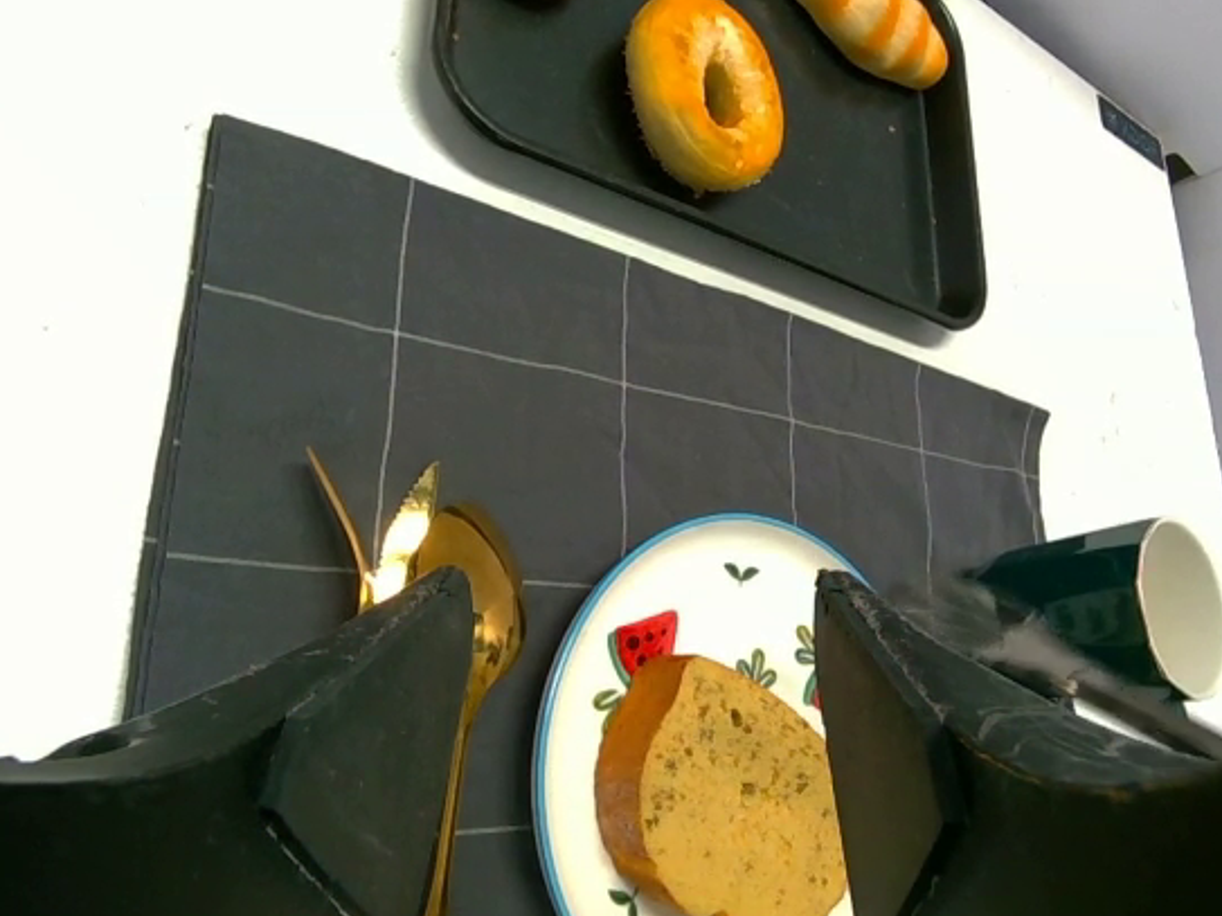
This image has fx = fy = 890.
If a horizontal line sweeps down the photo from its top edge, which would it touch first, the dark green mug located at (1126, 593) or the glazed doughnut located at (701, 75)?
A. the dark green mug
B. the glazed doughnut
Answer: B
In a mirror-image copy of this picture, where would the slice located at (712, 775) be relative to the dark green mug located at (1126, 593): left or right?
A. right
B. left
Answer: A
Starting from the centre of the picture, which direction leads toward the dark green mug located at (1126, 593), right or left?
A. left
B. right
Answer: B
